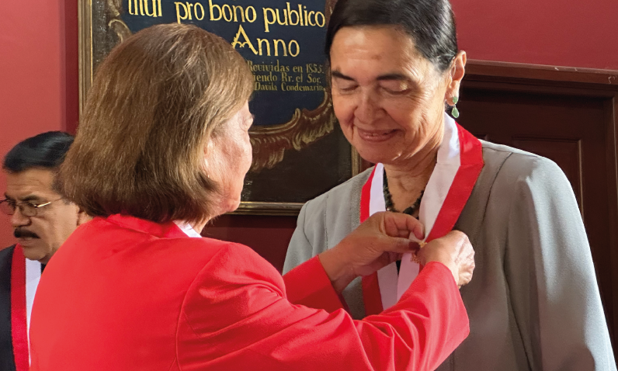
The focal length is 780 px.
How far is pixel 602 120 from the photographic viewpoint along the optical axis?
3482 mm

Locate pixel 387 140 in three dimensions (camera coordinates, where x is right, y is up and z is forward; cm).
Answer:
(16, 9, 160)

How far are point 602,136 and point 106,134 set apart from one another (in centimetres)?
284

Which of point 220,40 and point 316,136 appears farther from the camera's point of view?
point 316,136

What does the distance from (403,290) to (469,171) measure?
276mm

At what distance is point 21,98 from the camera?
2705 millimetres

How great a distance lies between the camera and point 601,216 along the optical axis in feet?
11.3

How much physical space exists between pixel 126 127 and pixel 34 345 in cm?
36

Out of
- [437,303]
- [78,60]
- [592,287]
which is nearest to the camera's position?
[437,303]

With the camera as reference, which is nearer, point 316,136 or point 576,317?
point 576,317

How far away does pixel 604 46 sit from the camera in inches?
133

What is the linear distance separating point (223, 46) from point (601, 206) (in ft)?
8.83

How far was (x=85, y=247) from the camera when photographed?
1.17m

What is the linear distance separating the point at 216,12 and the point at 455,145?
4.98ft

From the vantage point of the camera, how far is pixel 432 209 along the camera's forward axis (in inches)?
61.3

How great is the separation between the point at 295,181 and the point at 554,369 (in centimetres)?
165

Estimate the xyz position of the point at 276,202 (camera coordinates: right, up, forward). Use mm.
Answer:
(-119, -65, 2890)

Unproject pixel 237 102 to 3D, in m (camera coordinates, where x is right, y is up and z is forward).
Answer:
(-0.11, 0.13, 1.21)

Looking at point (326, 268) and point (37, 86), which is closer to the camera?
point (326, 268)

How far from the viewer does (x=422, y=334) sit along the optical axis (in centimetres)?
115

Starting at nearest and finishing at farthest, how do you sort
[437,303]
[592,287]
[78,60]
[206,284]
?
1. [206,284]
2. [437,303]
3. [592,287]
4. [78,60]

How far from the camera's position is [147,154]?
114 cm

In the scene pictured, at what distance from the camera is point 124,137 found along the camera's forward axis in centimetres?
114
